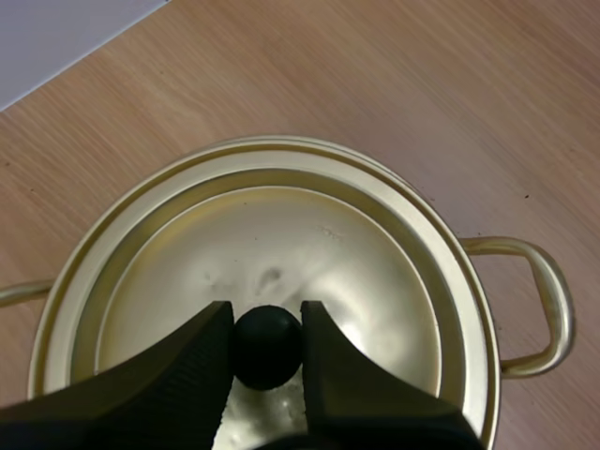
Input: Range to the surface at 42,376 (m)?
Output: Approximately 0.136 m.
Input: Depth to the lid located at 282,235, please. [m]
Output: Maybe 0.148 m.
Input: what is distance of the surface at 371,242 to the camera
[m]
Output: Its depth is about 0.147 m.
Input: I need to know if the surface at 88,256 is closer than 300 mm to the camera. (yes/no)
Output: yes
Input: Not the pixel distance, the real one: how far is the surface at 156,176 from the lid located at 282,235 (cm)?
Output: Just about 5.7 cm.
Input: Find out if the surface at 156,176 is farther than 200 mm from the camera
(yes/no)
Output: no
